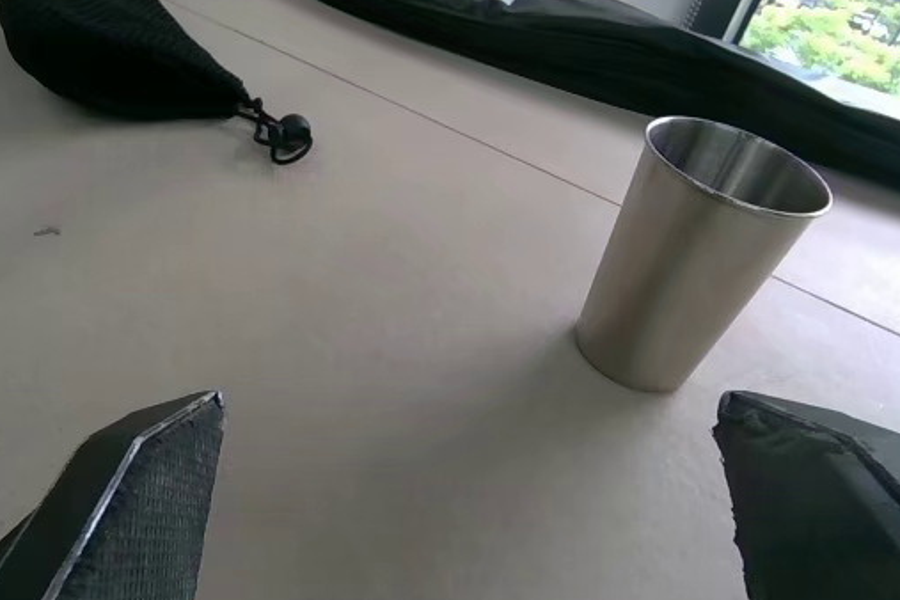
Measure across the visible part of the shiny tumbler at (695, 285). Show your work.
Actual span ≈ 9.1 cm
Endpoints: (657, 392), (751, 133)
Apparent span = sqrt((751 - 657)^2 + (392 - 133)^2) = 276 px
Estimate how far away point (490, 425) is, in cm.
21.0
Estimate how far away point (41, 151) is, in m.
0.274
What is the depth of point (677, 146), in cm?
23.7
